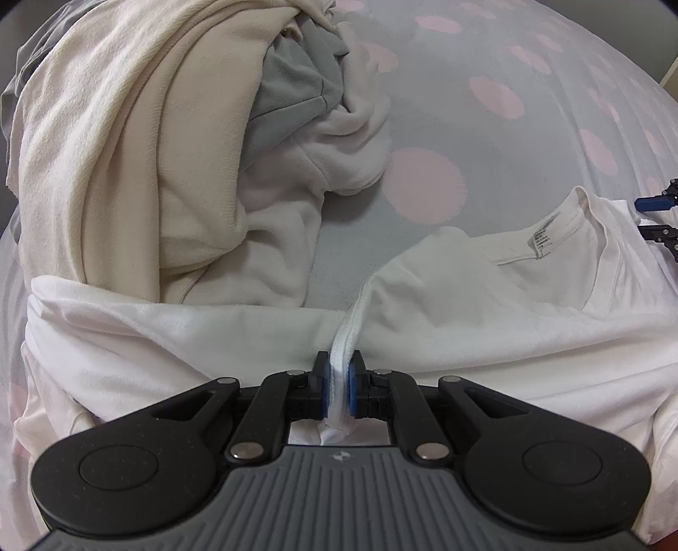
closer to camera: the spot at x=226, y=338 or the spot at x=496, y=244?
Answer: Comparing how far the spot at x=226, y=338 and the spot at x=496, y=244 are from the camera, the nearer is the spot at x=226, y=338.
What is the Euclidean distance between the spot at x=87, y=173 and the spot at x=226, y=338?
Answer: The vector from the spot at x=87, y=173 to the spot at x=226, y=338 has a length of 10.0 cm.
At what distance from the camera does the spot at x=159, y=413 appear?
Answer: The spot at x=159, y=413 appears at a camera distance of 7.1 cm.
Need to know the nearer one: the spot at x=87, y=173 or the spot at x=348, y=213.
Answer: When the spot at x=87, y=173 and the spot at x=348, y=213 are compared by distance to the camera, the closer is the spot at x=87, y=173.
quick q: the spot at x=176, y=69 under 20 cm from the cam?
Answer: yes
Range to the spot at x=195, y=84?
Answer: The spot at x=195, y=84 sits 10.6 cm from the camera.
